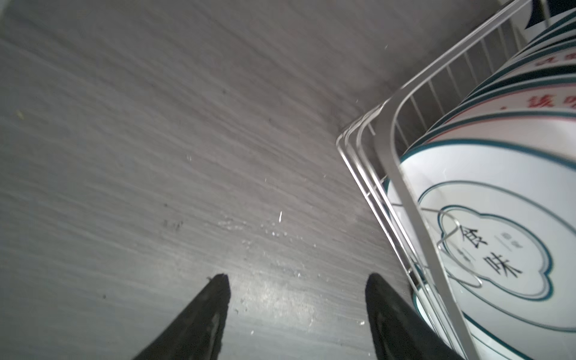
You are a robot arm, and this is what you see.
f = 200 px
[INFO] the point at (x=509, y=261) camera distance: 176 mm
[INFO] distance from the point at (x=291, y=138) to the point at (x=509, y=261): 221 mm
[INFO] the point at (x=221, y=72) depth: 181 mm
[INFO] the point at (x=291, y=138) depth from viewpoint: 208 mm
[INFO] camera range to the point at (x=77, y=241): 162 mm
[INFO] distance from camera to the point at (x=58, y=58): 147 mm
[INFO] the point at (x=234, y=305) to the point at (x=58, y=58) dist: 241 mm
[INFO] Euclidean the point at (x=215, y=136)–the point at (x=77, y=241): 134 mm
